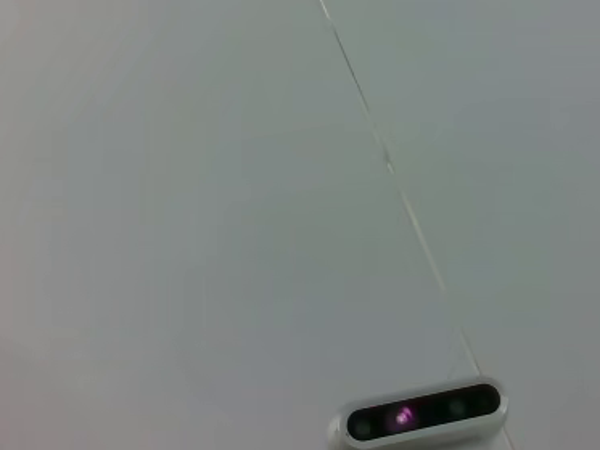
Is the separation between the spot at pixel [86, 278] and the camera under 60 cm?
No

For this image, determine the depth of the spot at pixel [280, 192]. Give it in cm. Tell me briefly.
82.5 cm or so.

is the camera less than 36 cm away from the spot at pixel [44, 58]
No

Let me know whether the spot at pixel [213, 333] is farther from the camera than 50 cm.
Yes

distance from camera to the spot at pixel [594, 257] in cm? Tell me briefly.
It's roughly 79.1 cm from the lens.

How far away does the spot at pixel [84, 116] sit from the point where this was shot in cm? Tell me briefly.
The depth is 85.1 cm.

Not the pixel distance, the real one: how far is the spot at pixel [86, 278] from the spot at pixel [213, 333] in cm? Tell me briefly.
Close to 11.6 cm.

